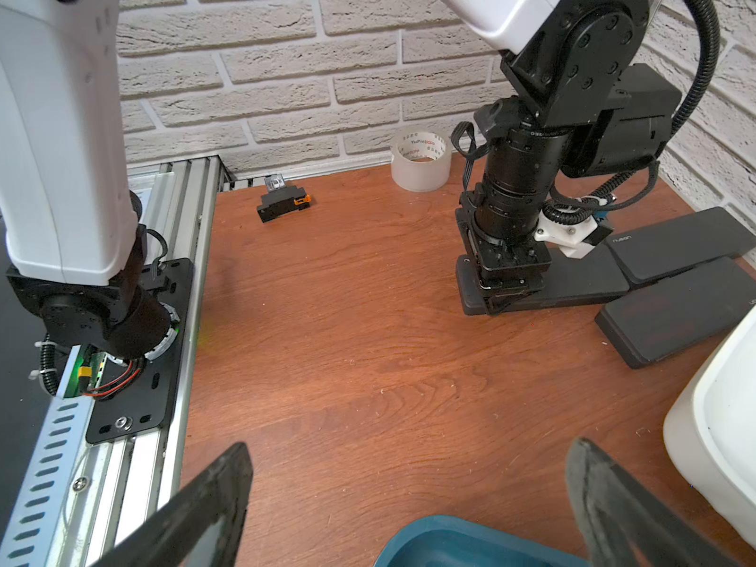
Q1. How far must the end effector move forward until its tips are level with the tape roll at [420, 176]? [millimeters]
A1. 435 mm

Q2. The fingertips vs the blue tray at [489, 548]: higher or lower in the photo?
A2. higher

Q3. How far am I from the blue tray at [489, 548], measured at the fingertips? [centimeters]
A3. 17.9 cm

